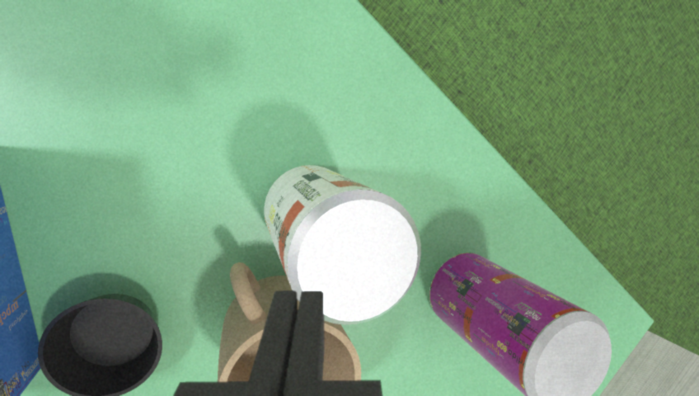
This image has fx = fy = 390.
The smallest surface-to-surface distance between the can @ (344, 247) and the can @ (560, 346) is 9.2 centimetres.
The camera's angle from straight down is 20 deg.
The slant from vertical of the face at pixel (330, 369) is 2 deg.
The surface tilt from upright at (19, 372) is 0 deg.
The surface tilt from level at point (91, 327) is 0 deg.
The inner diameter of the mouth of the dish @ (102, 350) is 6.3 centimetres.
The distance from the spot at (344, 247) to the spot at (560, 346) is 15.0 centimetres.
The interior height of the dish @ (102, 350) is 2.3 centimetres.
